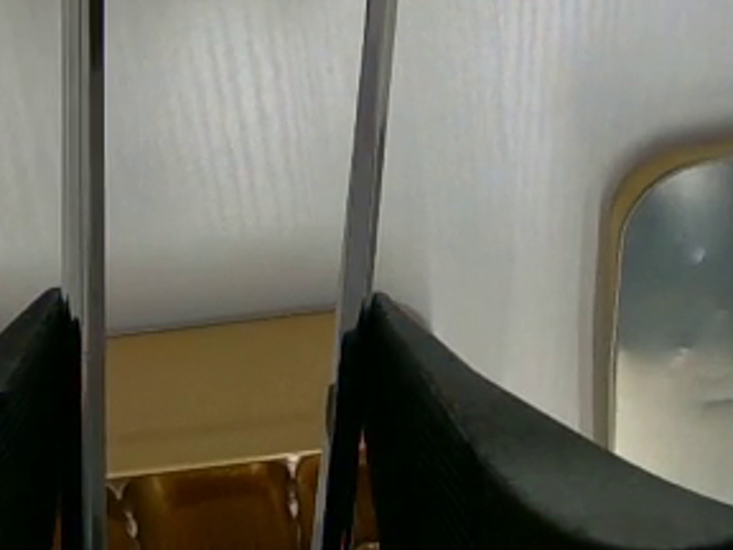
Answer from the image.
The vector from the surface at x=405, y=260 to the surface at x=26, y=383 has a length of 18.9 cm.
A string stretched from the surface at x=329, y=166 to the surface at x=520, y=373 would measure 9.4 cm.
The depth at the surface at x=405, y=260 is 28.7 cm.
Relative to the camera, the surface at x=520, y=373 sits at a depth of 31.6 cm.
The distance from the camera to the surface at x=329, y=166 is 26.7 cm.
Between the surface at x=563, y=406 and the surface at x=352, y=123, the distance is 12.2 cm.
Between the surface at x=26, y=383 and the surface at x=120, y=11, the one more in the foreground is the surface at x=26, y=383.
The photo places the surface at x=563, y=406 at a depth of 32.6 cm.
